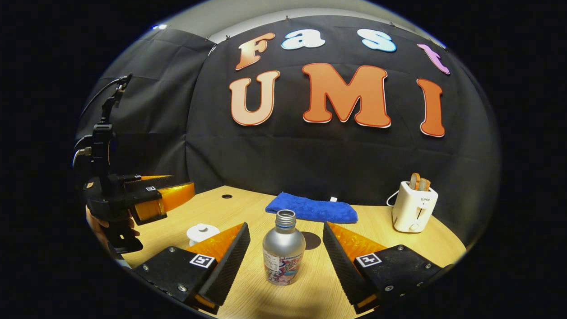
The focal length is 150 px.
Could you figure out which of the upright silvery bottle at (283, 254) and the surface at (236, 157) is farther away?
The surface at (236, 157) is farther.
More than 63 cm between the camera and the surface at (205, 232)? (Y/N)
N
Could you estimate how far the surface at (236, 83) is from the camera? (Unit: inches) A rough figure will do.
It's 26 in away.
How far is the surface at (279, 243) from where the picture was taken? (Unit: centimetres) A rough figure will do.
15 cm from the camera.
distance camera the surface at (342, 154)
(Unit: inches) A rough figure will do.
About 21 in.
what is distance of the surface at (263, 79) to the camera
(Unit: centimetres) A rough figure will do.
It's roughly 60 cm from the lens.
